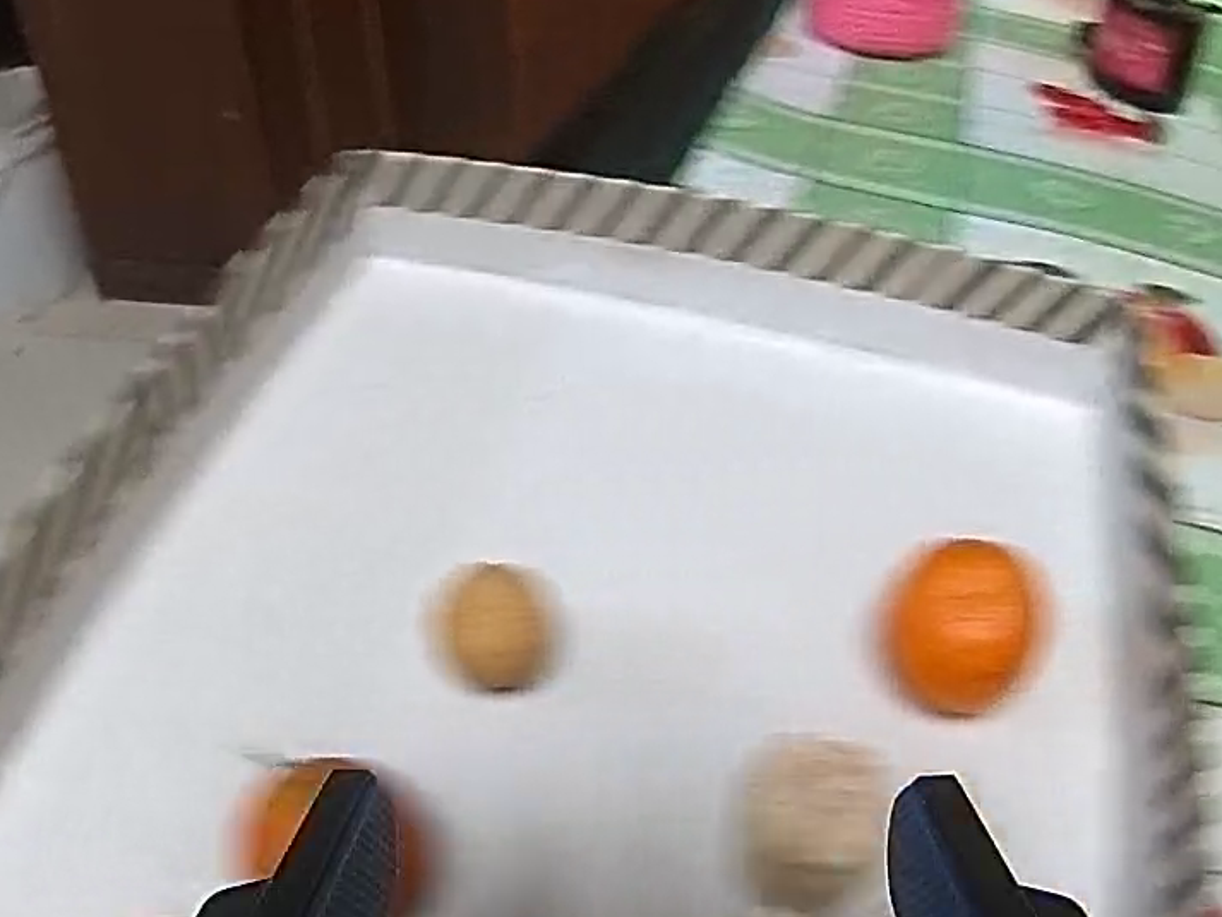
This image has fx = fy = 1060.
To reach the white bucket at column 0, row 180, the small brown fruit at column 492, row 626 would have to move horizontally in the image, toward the left.
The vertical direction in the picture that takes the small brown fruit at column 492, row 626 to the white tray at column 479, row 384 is up.
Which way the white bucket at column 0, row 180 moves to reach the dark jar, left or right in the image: right.
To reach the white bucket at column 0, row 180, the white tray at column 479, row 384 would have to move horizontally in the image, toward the left.
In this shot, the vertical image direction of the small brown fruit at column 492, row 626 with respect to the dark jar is down.
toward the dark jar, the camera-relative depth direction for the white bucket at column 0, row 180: closer
